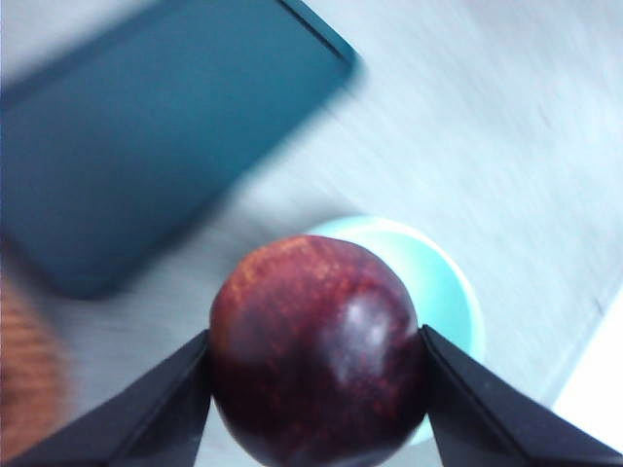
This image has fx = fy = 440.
(1) What's the depth to the plum near column 316, row 350 (m)? Digits only. (Use "None" if it's out of view.)
Solution: 0.094
(2) I want to know how far the spot at column 607, row 379 is from the camera. In m, please. Digits only.
Solution: 0.312
